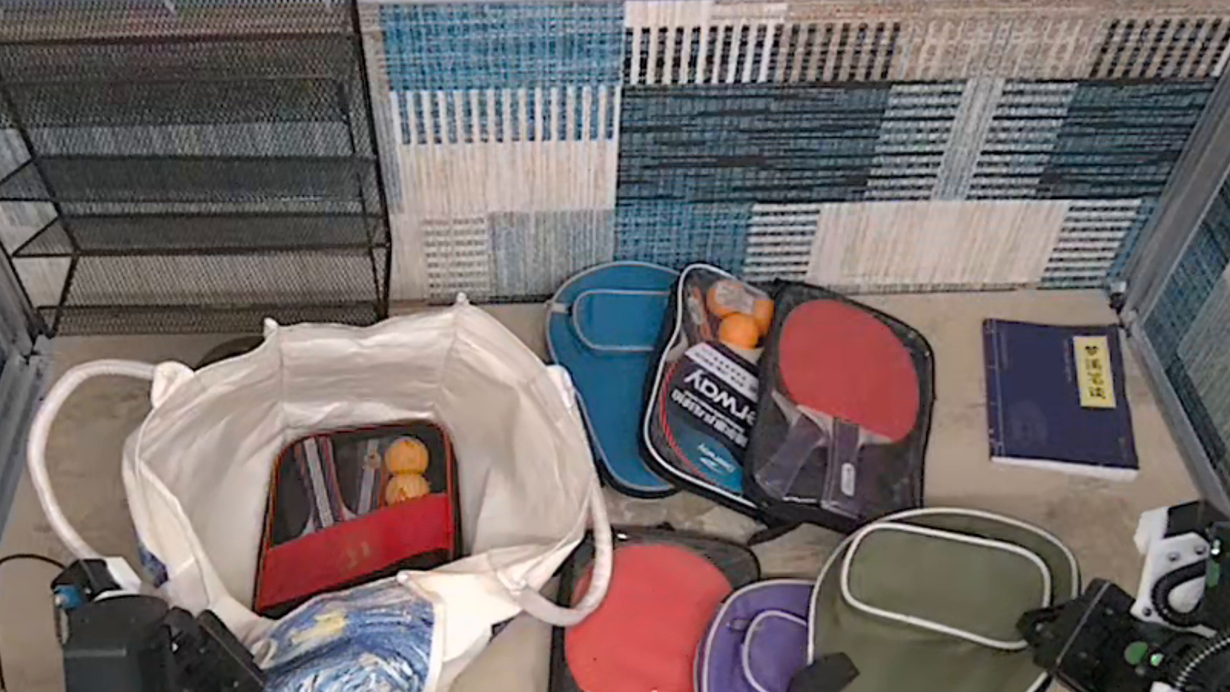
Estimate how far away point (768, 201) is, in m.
1.18
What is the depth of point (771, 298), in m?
1.16
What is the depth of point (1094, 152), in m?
1.14
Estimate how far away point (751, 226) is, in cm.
120.3
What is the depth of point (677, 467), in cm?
101.8
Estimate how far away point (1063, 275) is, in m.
1.26
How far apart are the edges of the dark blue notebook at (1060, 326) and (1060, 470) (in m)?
0.17
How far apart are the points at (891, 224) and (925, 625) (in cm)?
52.0
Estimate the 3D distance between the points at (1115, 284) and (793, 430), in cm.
45.8
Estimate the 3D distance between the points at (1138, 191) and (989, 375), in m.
0.24
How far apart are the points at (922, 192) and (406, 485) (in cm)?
59.9
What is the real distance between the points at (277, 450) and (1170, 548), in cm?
73.5
